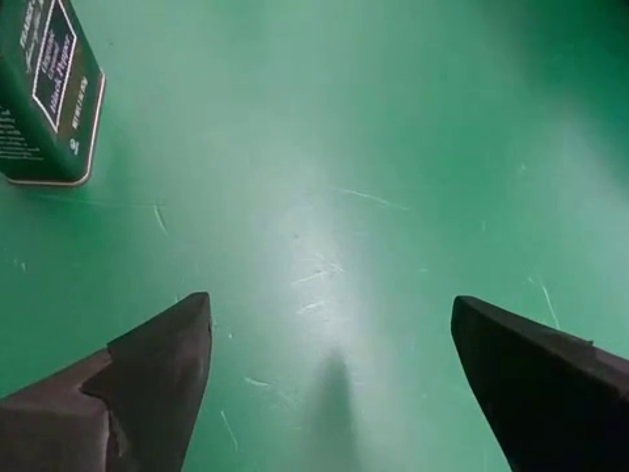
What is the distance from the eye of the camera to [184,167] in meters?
0.180

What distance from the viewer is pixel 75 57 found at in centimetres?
14.8

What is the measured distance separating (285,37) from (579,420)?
8.05 inches

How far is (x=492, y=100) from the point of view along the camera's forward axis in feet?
0.743

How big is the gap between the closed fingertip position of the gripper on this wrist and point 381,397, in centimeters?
7.1

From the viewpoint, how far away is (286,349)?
162mm

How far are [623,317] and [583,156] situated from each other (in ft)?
0.273

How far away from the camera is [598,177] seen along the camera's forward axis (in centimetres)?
22.2

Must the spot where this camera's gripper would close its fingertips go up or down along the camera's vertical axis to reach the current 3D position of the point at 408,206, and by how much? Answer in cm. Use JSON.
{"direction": "up", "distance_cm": 3.2}

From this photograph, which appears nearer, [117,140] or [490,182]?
[117,140]

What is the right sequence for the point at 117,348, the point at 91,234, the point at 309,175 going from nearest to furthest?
the point at 117,348
the point at 91,234
the point at 309,175

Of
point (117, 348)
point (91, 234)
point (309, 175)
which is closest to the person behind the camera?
point (117, 348)

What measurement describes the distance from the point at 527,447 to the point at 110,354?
77mm

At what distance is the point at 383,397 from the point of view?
16.3 centimetres

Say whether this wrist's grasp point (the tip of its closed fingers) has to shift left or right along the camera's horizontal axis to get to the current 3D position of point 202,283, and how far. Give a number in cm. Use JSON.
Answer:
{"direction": "left", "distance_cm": 5.0}

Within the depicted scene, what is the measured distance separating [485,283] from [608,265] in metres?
0.066

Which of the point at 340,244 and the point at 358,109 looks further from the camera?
the point at 358,109

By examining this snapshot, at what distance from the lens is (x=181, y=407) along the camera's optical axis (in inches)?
3.26

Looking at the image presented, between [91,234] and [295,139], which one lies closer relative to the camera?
[91,234]

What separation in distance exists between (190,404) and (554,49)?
10.68 inches

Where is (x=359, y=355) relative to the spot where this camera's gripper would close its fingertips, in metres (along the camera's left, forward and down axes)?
(-0.011, 0.057, 0.028)

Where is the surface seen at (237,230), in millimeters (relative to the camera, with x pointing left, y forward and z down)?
(32, 175, -2)

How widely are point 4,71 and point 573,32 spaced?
289mm

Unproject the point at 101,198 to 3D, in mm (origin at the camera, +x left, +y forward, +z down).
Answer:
(86, 168, -15)

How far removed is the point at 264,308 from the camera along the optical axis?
16.6 cm

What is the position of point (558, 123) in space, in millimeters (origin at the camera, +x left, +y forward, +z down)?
(-129, 230, -59)

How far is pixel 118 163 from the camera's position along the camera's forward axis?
17.5 cm
